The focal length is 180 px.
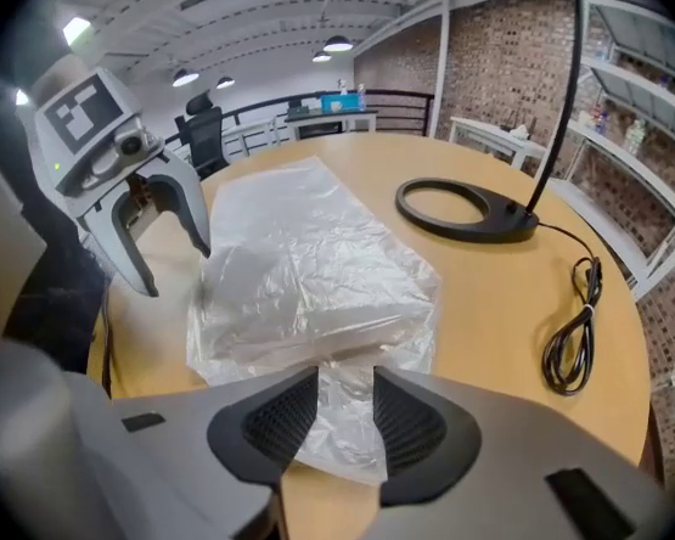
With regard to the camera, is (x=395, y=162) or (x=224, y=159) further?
(x=224, y=159)

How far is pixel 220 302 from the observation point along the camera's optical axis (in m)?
0.161

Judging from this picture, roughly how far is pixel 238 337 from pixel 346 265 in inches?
4.46

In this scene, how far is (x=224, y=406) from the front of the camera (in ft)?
0.160

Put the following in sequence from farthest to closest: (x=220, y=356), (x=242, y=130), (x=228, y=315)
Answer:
(x=242, y=130), (x=228, y=315), (x=220, y=356)

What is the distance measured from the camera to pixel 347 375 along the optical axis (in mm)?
112

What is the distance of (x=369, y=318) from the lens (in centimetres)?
13.8

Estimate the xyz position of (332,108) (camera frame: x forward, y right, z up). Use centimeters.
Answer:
(136.4, -6.4, 146.3)

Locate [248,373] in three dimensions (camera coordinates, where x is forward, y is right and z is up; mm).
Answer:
(116, -65, -75)

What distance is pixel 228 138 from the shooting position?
60.58 inches

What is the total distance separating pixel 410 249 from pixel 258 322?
0.160 m

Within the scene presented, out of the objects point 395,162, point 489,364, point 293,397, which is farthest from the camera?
point 395,162

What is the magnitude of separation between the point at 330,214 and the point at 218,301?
165 millimetres

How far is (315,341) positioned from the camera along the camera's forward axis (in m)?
0.129

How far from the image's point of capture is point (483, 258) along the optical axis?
0.163 metres

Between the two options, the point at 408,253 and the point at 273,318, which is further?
the point at 408,253

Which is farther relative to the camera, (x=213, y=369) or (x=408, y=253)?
(x=408, y=253)

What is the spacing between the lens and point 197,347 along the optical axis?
0.132m

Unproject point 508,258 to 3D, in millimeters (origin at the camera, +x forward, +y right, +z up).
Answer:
(159, 193, 14)

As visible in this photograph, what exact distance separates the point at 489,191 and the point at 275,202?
1.098 feet

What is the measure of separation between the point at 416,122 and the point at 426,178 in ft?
10.937

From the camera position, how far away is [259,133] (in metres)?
2.145

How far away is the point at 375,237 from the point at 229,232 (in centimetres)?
19.7
